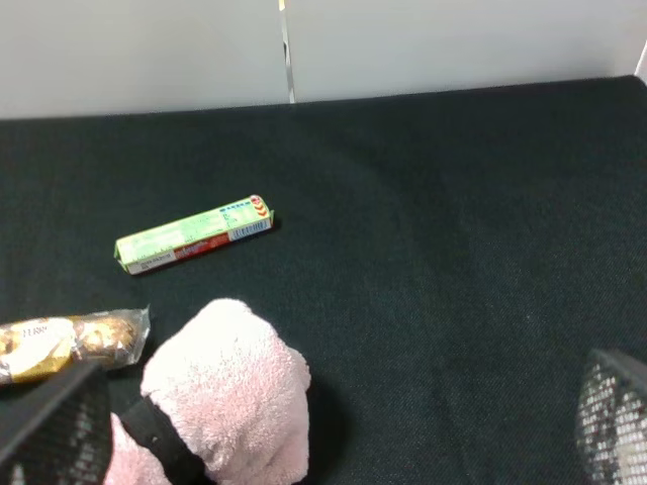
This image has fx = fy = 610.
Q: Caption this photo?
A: A few small items lie on a black surface between open gripper jaws.
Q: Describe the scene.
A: A rolled pink towel with a black band, a wrapped packet of gold-coloured sweets and a green stick-shaped pack lie on a black surface. A pale wall or panel is behind them. Blurry gripper jaws show at the lower left and right edges.
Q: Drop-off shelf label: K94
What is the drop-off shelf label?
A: The drop-off shelf label is K94.
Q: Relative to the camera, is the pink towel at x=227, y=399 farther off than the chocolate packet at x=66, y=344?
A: nope
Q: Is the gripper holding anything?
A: No, the jaws are wide apart and don't appear to be holding anything.
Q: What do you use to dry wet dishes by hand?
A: A tea towel
